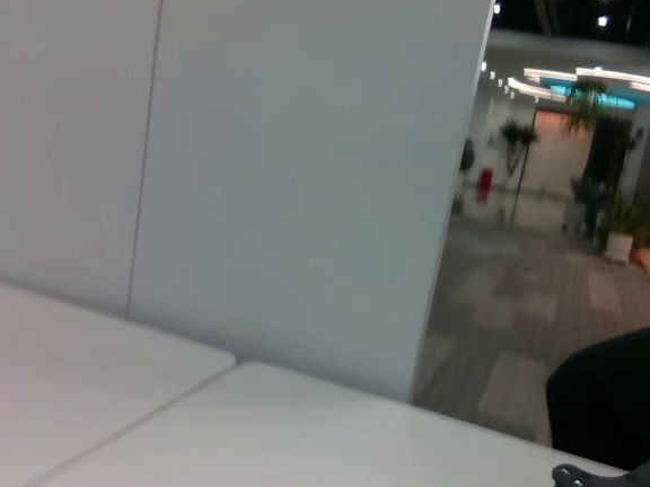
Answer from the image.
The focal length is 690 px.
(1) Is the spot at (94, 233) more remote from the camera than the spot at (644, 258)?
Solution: no
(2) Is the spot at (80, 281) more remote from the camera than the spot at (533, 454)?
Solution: yes
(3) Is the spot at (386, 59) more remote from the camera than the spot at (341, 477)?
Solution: yes
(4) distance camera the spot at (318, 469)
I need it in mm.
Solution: It's roughly 616 millimeters from the lens.
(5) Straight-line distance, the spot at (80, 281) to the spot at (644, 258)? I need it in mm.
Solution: Around 4943 millimeters, point to point.
